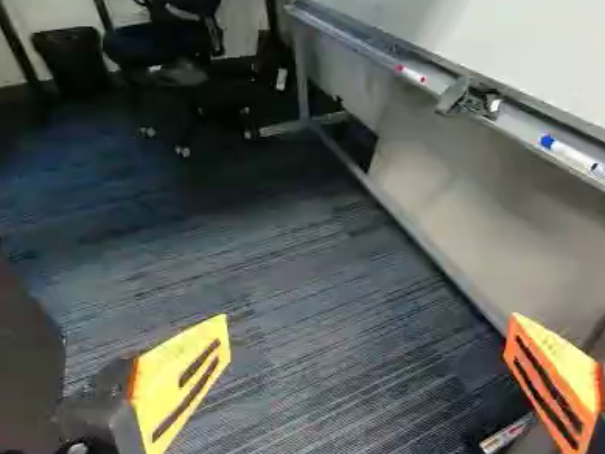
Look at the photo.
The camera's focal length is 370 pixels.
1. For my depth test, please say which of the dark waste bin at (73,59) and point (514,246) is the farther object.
the dark waste bin at (73,59)
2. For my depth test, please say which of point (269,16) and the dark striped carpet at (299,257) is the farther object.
point (269,16)
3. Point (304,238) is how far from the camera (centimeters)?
Its depth is about 153 cm.
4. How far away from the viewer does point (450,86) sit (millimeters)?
The depth is 903 mm.
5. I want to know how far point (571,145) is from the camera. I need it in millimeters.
About 627 mm from the camera.
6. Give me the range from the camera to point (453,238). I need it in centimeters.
Point (453,238) sits about 126 cm away.
